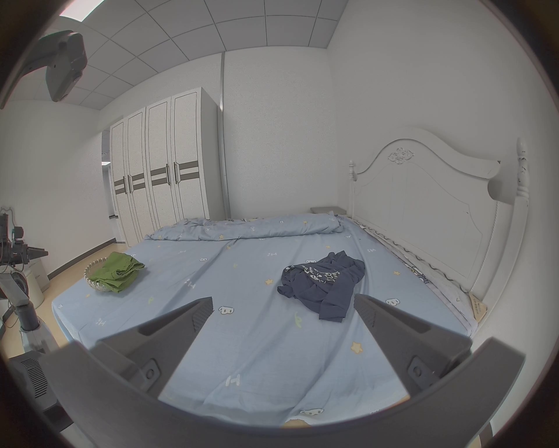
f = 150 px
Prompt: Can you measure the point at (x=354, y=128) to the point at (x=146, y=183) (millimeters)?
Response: Approx. 2421mm.

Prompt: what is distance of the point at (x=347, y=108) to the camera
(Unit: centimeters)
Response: Approx. 131.4cm.

